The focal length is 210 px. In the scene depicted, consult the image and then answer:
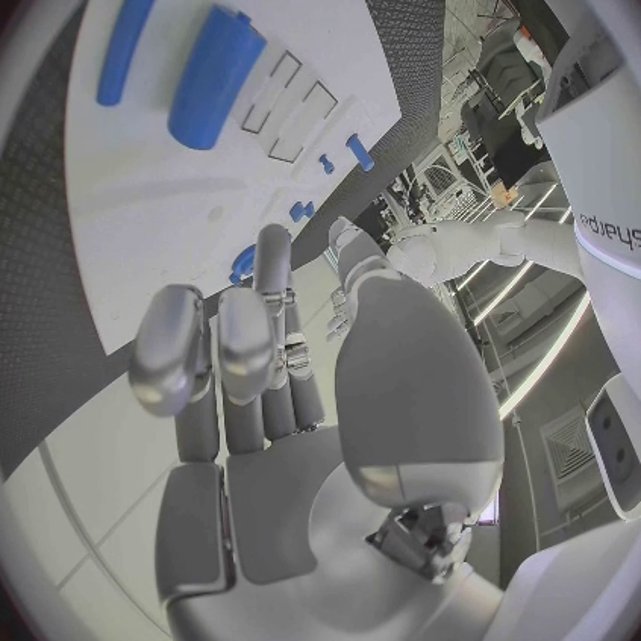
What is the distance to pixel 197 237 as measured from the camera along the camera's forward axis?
0.636 feet

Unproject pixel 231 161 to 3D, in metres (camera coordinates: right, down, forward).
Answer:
(-0.080, -0.110, 0.147)

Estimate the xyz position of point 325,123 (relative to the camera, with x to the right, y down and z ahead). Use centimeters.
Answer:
(0.3, -17.0, 18.0)

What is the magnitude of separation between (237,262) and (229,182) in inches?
6.41

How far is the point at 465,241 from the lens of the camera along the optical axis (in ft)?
1.186

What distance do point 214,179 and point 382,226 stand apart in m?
1.800

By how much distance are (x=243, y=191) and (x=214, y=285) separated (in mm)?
188

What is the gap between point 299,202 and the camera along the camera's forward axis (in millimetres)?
295

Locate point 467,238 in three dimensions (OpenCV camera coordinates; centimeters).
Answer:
(32.2, -14.1, 36.2)

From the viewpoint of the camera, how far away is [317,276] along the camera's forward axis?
3.904 feet

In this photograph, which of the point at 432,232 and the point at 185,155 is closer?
the point at 185,155

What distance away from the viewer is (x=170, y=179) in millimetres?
115

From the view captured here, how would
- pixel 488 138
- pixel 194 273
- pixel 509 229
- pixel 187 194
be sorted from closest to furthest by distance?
pixel 187 194 < pixel 194 273 < pixel 509 229 < pixel 488 138

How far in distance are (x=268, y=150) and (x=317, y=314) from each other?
3.331ft

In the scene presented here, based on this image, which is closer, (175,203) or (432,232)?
(175,203)

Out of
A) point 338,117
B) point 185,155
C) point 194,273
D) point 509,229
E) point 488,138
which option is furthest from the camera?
point 488,138

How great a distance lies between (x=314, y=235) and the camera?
1.806 ft

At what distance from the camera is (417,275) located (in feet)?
1.179

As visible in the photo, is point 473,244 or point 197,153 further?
point 473,244

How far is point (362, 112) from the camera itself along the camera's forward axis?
0.200 metres

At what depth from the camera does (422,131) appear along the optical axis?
36.6 cm

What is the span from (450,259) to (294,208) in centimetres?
32.2

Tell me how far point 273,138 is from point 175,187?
87 millimetres
